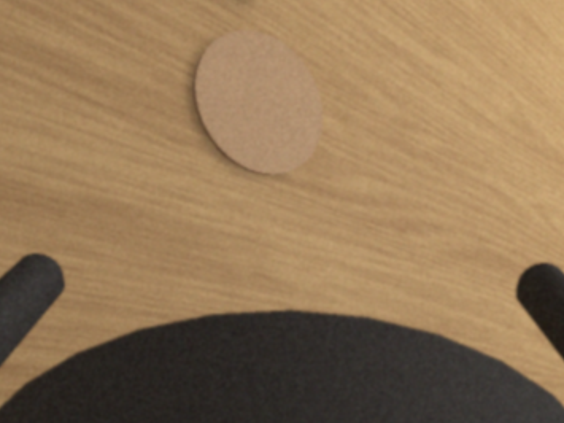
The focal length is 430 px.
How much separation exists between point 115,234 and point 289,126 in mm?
131

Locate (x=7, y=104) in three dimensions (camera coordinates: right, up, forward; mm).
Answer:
(-128, 50, 201)

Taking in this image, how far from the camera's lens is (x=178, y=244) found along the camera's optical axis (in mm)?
240

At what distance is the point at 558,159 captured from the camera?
52.5 centimetres

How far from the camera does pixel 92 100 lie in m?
0.223

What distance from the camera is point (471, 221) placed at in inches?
15.78

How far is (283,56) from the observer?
0.292m

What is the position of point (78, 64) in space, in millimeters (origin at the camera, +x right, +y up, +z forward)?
(-105, 76, 221)

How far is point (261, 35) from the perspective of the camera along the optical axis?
0.931ft

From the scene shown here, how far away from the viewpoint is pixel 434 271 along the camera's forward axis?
14.23 inches

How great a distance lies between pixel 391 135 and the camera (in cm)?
35.2
